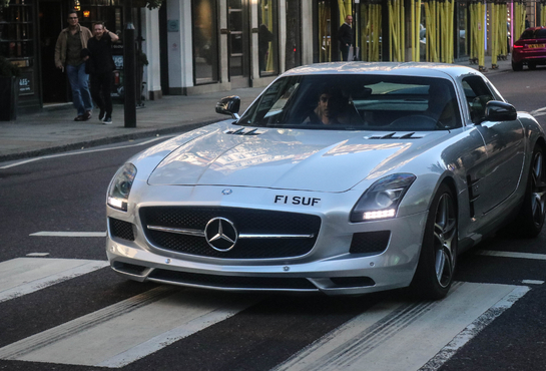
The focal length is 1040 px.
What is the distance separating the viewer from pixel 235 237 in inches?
220

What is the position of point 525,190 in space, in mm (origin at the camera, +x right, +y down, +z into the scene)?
(1912, 34, 7894)

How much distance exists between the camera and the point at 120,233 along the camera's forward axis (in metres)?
6.06

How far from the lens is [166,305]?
591 centimetres

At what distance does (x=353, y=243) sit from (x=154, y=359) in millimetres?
1269

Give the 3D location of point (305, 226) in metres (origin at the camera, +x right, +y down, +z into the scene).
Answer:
(0.17, 0.21, 5.52)

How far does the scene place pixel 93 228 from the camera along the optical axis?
28.9 ft

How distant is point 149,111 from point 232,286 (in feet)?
54.9

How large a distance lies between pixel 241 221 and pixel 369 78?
202 cm

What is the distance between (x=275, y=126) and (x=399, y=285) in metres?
1.82

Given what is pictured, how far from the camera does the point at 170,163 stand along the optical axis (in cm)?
619

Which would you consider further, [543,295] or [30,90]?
[30,90]

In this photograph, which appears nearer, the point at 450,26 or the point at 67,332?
the point at 67,332

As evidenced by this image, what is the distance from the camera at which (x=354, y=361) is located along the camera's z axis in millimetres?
4812

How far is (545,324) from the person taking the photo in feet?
18.0

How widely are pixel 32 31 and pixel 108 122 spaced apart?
3.80m

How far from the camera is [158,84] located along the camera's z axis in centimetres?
2611

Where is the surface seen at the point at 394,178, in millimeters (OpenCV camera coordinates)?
(664, -36, 5705)

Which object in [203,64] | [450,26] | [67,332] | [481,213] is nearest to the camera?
[67,332]

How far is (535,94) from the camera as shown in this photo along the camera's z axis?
83.9 ft

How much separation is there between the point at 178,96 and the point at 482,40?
55.0ft

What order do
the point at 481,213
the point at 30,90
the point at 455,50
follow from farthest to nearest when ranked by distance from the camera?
the point at 455,50
the point at 30,90
the point at 481,213

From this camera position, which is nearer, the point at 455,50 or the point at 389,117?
the point at 389,117
